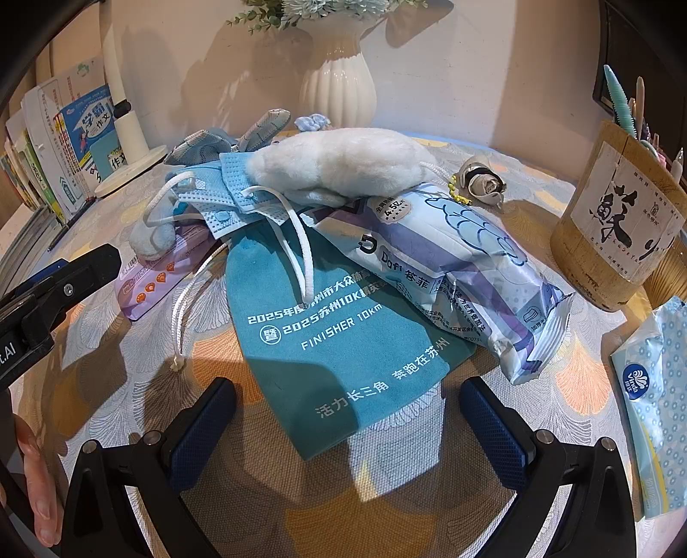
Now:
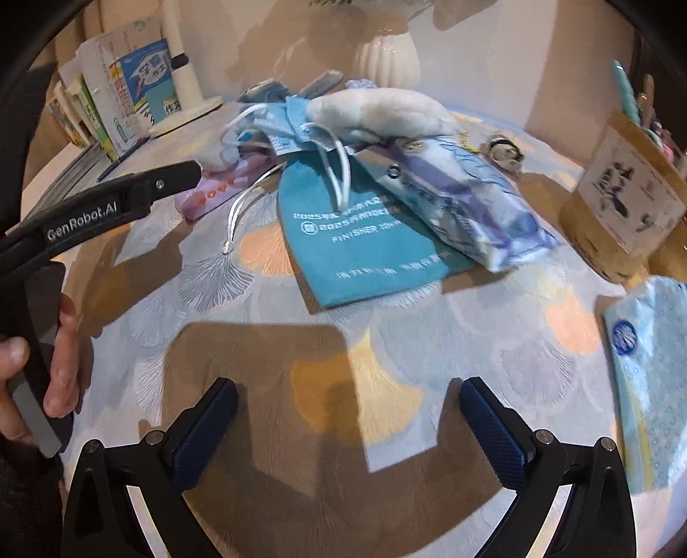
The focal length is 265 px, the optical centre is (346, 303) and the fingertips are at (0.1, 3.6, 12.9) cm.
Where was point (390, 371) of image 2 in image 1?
[397, 504]
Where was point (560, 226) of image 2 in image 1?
[553, 260]
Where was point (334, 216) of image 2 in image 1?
[298, 309]
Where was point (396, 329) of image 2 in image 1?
[397, 456]
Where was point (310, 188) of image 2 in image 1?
[264, 270]
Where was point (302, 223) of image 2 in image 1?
[261, 329]
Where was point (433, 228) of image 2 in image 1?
[424, 312]
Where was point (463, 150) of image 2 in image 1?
[454, 204]
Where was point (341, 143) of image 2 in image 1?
[296, 212]
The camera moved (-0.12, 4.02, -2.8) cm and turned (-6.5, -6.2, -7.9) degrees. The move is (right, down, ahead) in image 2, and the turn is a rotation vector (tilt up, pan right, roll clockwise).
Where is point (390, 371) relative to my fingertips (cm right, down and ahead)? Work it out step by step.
Same point in image 1: (397, 504)
Lens distortion: too large to triangulate
Depth ≈ 11.3 cm
Right of the camera = (x - centre x) * depth / focal length = (390 - 346) * 11.3 / 265 = 1.9 cm
Down from the camera = (y - centre y) * depth / focal length = (371 - 303) * 11.3 / 265 = 2.9 cm
Offset = (right, down, depth) - fingertips = (1.9, 2.9, 11.3) - (0.1, 3.6, 12.9) = (1.8, -0.7, -1.6) cm
Would the fingertips close on that exact spot? maybe
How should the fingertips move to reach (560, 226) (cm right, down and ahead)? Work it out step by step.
Same point in image 1: (553, 260)
Lens distortion: too large to triangulate
Depth ≈ 16.0 cm
Right of the camera ≈ 17.9 cm
Down from the camera ≈ -6.4 cm
Offset = (right, down, depth) - fingertips = (17.9, -6.4, 16.0) - (0.1, 3.6, 12.9) = (17.8, -10.0, 3.1) cm
Would the fingertips close on that exact spot? no
